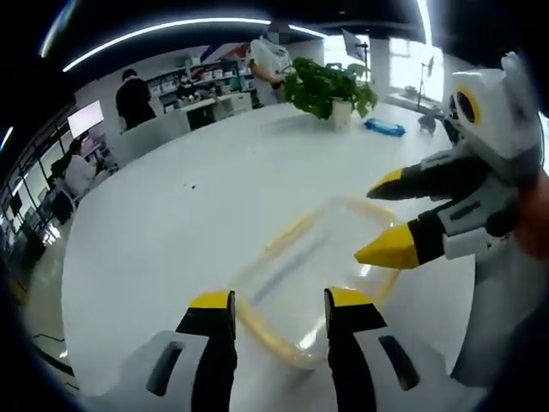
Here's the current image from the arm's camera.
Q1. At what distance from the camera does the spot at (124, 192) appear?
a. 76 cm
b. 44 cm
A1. b

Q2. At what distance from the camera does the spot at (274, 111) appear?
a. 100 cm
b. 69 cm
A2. a

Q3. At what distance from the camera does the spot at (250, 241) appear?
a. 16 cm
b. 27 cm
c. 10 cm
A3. b

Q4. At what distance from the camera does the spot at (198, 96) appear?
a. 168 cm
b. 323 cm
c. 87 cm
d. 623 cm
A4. b

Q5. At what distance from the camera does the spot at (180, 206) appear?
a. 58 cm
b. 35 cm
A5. b

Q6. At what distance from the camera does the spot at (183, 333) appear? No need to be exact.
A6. 5 cm.

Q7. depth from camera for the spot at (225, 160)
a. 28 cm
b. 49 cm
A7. b

